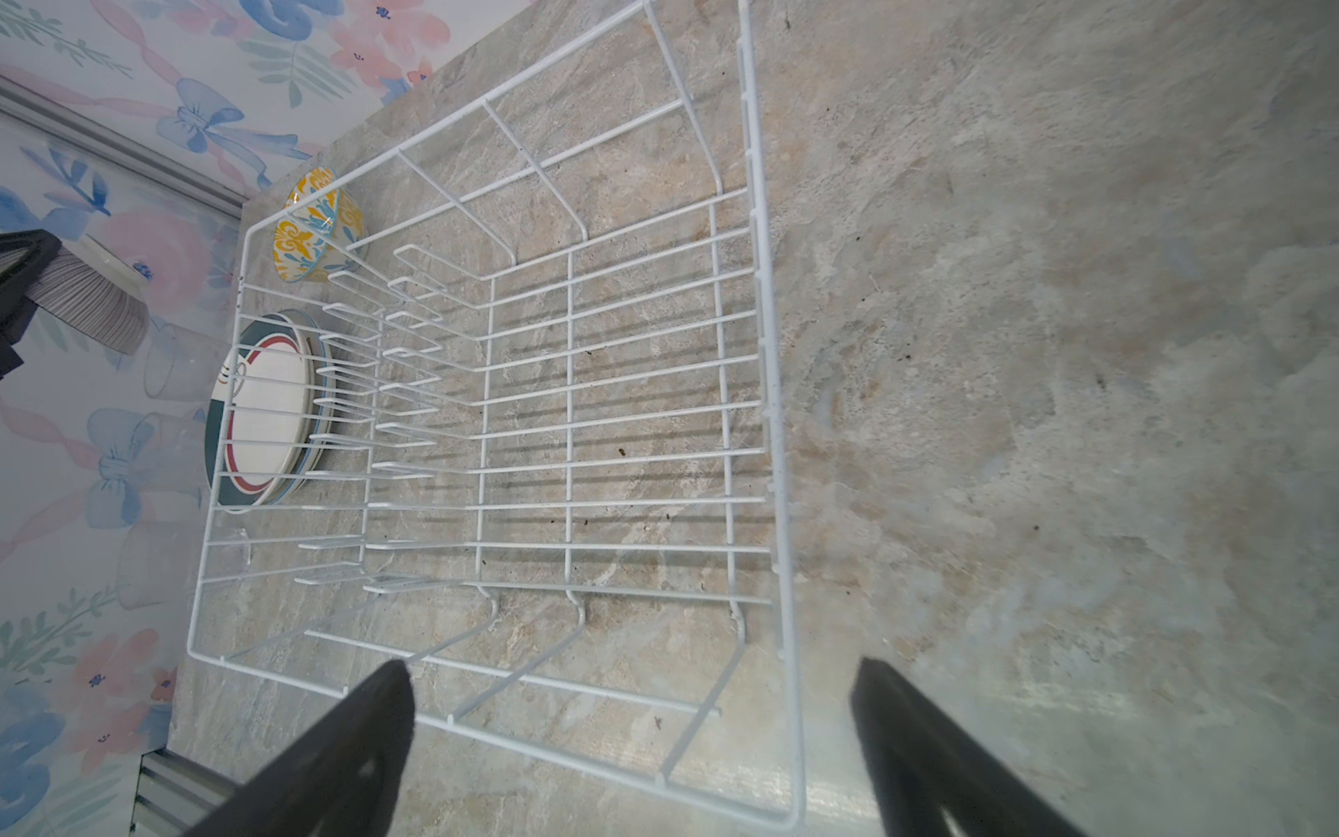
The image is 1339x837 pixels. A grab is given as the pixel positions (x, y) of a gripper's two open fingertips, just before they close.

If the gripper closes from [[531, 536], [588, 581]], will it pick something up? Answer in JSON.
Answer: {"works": false, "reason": "off_balance"}

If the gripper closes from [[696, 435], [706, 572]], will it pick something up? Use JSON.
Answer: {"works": true}

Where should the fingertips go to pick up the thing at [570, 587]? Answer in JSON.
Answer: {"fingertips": [[690, 571], [705, 431]]}

